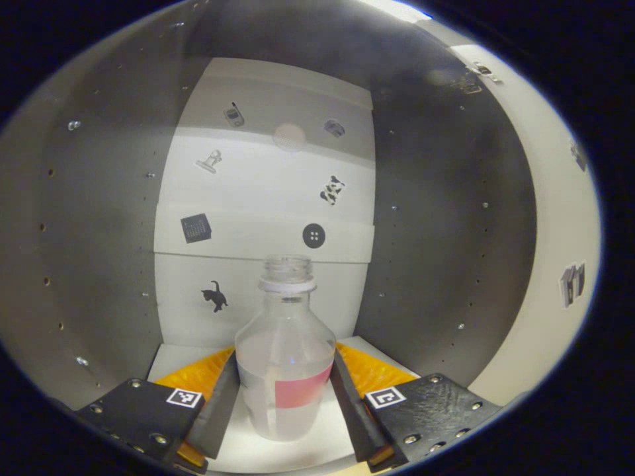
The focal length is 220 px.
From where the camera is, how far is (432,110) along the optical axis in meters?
0.244

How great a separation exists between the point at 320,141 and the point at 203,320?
403 mm

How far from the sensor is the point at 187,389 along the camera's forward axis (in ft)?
0.207

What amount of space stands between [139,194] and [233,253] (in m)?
0.164

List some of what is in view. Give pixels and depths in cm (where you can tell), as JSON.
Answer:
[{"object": "white back panel", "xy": [260, 192], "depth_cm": 30.5}, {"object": "cabinet door", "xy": [550, 231]}]

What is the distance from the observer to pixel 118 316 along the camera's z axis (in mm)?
116

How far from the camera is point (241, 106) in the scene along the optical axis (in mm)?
285

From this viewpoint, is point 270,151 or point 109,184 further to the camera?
point 270,151

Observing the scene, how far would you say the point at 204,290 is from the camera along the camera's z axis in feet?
0.893

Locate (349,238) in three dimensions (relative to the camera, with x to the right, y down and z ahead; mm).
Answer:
(58, 1, 375)

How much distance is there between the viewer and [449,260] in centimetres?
24.2

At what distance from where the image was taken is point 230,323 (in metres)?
0.291

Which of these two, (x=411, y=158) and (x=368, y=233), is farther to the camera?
(x=368, y=233)

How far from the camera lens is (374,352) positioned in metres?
0.322

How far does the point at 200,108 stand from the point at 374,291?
0.486m

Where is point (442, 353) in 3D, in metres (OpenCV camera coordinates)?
(0.181, 0.173, 0.209)

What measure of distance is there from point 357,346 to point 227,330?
24.1 centimetres

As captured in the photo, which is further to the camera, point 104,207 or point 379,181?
point 379,181
